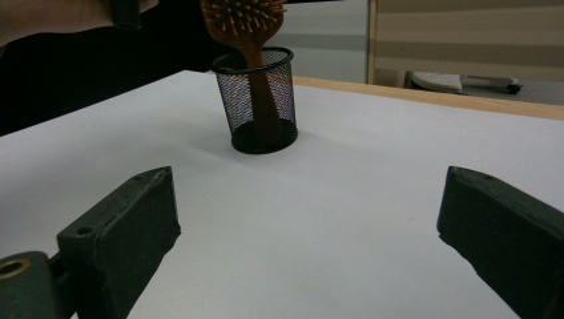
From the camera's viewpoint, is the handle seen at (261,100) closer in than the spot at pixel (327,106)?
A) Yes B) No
A
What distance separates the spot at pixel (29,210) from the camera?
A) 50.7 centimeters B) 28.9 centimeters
B
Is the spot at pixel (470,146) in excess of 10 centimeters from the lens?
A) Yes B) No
A
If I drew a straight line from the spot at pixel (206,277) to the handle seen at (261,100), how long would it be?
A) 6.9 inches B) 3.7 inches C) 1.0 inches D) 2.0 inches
A
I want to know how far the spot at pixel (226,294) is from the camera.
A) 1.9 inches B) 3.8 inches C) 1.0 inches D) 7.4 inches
D
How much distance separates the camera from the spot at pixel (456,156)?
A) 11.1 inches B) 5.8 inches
A
